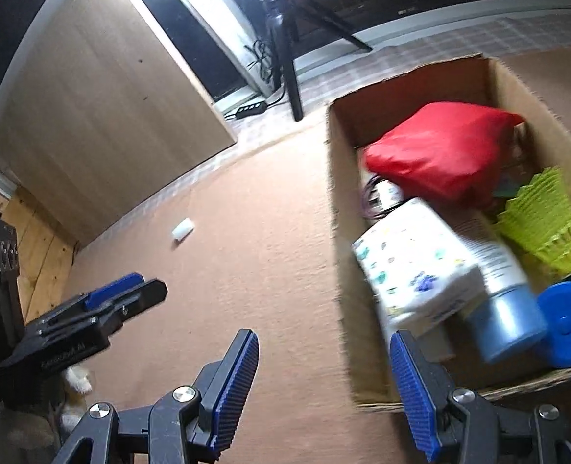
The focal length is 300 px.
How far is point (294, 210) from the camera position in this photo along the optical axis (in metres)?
0.308

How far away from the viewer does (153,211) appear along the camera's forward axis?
50.9 centimetres

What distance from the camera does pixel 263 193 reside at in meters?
0.351

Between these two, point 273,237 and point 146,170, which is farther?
point 146,170

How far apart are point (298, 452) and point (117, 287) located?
0.650ft

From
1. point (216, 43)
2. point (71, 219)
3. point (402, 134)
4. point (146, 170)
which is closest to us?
point (402, 134)

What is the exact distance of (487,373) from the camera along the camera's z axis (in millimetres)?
137

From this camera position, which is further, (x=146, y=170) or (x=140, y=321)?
(x=146, y=170)

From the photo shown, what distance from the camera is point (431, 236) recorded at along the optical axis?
149 mm

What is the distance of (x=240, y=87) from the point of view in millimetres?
544

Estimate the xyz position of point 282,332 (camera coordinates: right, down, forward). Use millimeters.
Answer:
(-3, 83, 240)

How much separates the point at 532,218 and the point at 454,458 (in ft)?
0.496

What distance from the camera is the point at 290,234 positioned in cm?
29.4

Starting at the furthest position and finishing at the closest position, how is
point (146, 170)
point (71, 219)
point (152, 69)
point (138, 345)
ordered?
point (71, 219)
point (146, 170)
point (152, 69)
point (138, 345)

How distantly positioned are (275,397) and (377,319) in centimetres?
10.3

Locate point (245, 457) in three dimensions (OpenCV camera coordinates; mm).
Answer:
(-39, 181, 195)

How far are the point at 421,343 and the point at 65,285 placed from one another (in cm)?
87.0

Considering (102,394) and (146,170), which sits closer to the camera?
(102,394)

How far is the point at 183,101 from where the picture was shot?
419mm

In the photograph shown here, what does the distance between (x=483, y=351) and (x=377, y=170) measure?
0.439 feet

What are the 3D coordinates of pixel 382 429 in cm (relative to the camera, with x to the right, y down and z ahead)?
(6.0, 12.8, 15.9)

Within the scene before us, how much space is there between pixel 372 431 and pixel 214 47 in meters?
0.589

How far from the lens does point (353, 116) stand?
0.274m
